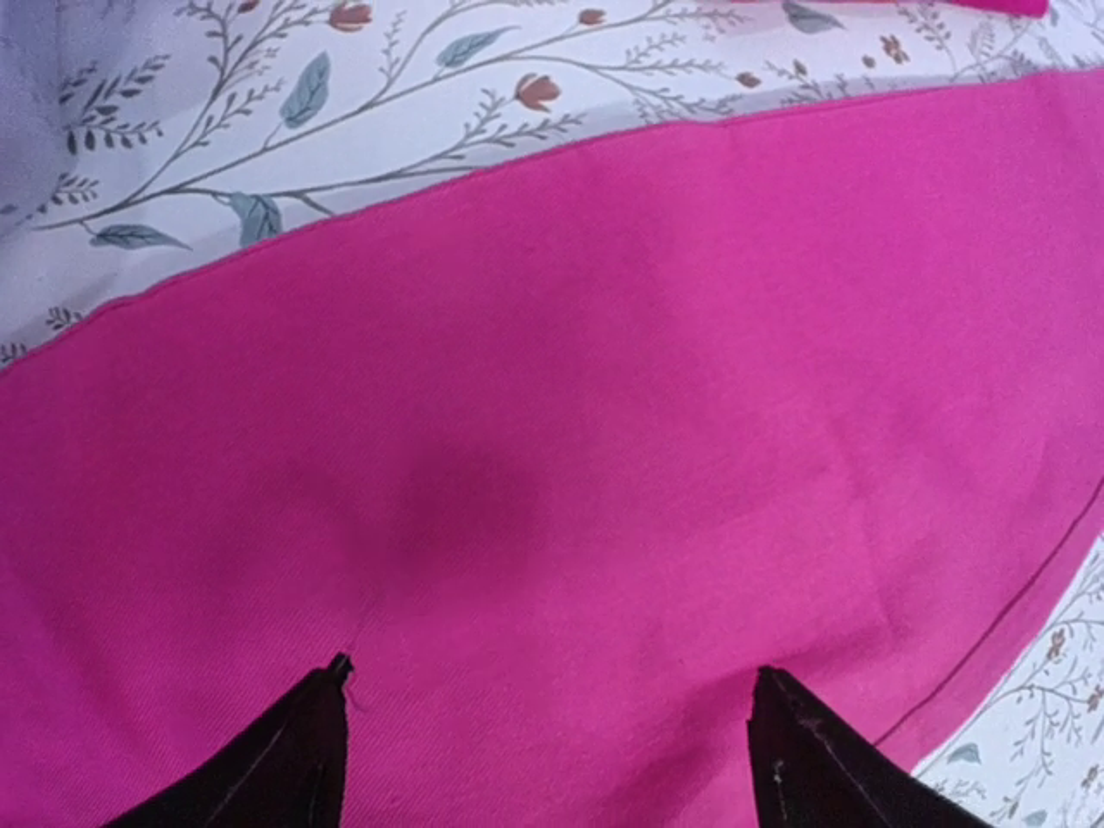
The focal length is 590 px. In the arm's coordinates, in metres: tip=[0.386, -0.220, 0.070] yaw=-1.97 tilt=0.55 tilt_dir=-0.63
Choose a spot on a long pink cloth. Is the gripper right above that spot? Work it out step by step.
Long pink cloth: at (583, 432)
Where the gripper would land: (519, 618)
Offset right in the image ≈ 0.018 m
Offset up in the image ≈ 0.050 m
Image right, in the arm's axes = (cos(yaw), sin(yaw)) = (cos(-1.97), sin(-1.97)) = (-0.389, -0.921)
Image up, in the arm's axes = (-sin(yaw), cos(yaw)) = (0.921, -0.389)
Move = offset right · image right + offset up · image up = 0.018 · (-0.389, -0.921) + 0.050 · (0.921, -0.389) = (0.039, -0.036) m
New position = tip + move = (0.386, -0.220) + (0.039, -0.036) = (0.425, -0.256) m
Distance to move = √(0.039² + (-0.036)²) = 0.053 m
Lined up (within 0.02 m)? 0.053 ≥ 0.02, so no
